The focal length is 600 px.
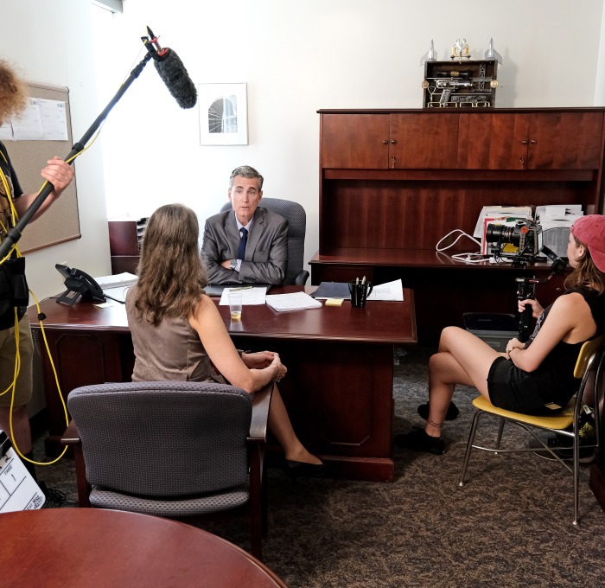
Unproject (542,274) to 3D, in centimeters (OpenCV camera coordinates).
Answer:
(155, -13, 387)

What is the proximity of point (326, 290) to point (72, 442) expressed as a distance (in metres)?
1.59

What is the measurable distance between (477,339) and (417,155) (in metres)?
1.75

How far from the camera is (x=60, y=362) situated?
278cm

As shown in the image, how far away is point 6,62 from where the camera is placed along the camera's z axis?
208cm

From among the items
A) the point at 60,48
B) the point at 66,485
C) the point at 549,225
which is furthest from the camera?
the point at 549,225

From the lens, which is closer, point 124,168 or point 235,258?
point 235,258

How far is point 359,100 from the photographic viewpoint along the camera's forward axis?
171 inches

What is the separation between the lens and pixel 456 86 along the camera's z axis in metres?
4.01

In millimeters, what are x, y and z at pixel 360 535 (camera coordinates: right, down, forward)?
(220, 910, 2260)

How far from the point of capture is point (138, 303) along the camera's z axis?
6.34 feet

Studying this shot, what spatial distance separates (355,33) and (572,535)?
3458 mm

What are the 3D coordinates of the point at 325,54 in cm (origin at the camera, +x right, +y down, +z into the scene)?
(16, -172, 431)

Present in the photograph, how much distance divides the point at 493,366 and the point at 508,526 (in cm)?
62

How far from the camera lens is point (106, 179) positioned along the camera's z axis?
4.68 m

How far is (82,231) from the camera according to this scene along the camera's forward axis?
3715 mm

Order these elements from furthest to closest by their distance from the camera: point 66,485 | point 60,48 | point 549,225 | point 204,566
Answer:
point 549,225 → point 60,48 → point 66,485 → point 204,566

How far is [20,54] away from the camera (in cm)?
299

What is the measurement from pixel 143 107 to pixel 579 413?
377 cm

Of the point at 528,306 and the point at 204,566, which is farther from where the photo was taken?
the point at 528,306

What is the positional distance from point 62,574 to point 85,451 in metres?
0.67

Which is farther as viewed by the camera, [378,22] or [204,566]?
[378,22]

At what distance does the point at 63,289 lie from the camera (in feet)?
11.3
